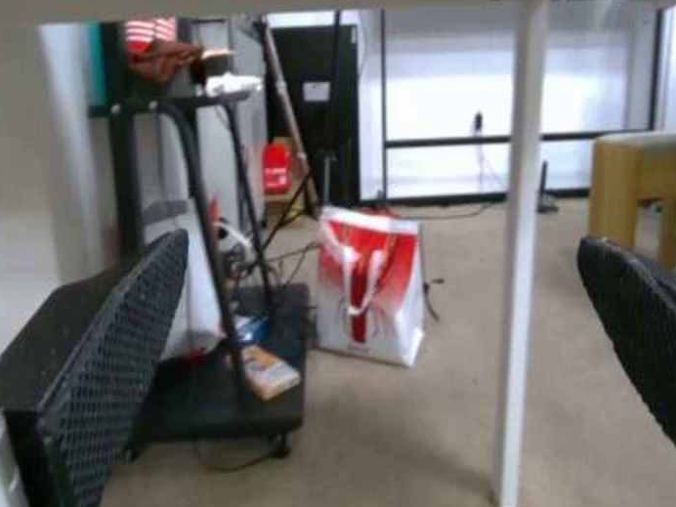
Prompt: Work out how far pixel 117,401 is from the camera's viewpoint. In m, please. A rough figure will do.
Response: 0.09 metres

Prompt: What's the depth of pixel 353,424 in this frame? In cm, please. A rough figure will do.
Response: 115 centimetres

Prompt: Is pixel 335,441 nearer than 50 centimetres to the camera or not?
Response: no

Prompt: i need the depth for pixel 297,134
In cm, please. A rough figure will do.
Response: 283 centimetres

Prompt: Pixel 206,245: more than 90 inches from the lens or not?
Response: no

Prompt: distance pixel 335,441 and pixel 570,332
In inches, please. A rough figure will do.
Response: 33 inches

